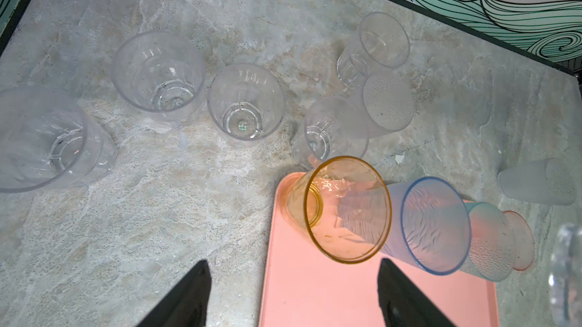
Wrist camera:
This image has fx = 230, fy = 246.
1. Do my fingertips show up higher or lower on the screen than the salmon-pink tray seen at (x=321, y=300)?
Higher.
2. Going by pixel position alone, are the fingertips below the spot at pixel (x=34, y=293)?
No.
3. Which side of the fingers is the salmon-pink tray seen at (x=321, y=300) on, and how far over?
3.5 cm right.
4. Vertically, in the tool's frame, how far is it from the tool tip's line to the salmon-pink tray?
23.5 cm down.
